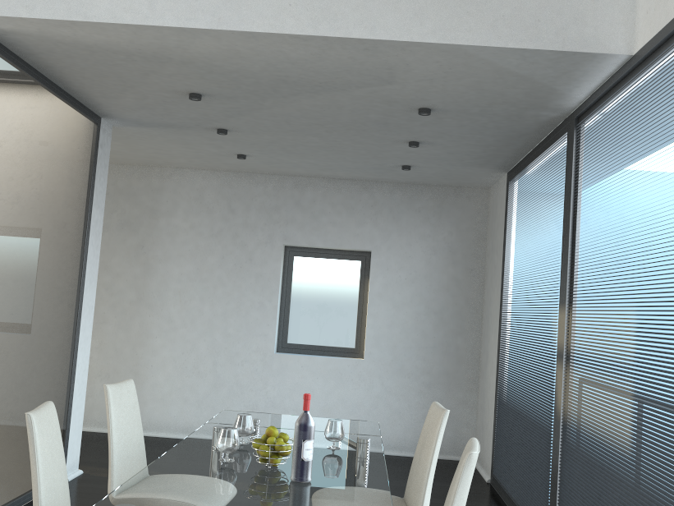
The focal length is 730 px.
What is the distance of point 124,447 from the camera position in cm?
344

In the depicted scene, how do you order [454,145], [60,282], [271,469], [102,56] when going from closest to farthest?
[271,469], [102,56], [60,282], [454,145]

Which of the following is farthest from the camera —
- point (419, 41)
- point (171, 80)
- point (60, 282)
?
point (60, 282)

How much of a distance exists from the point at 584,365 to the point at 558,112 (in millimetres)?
1590

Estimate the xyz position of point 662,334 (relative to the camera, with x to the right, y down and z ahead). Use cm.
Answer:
(130, 33, 289)

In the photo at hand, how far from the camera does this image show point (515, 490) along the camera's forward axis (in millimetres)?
5286

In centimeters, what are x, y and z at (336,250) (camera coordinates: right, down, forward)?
(-1, -2, 755)

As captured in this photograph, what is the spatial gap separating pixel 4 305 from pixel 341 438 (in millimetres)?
2197

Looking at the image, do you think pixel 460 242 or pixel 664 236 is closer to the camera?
pixel 664 236

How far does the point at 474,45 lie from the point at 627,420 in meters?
1.89

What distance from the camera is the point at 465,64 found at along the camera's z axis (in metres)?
3.77

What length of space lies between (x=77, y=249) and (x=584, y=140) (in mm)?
3527

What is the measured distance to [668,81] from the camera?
10.1 ft

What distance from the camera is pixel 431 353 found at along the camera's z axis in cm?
724

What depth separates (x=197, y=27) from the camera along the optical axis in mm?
3542

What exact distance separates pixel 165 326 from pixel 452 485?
5.37 m

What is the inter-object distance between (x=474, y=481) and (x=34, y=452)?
179 inches

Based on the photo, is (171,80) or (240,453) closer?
(240,453)

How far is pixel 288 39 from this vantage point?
3.61 m

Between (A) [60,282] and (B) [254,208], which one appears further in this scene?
(B) [254,208]

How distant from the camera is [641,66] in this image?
3.42m

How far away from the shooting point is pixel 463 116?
15.6ft

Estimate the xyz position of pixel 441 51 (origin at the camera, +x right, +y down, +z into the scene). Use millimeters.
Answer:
(518, -1001, 3605)
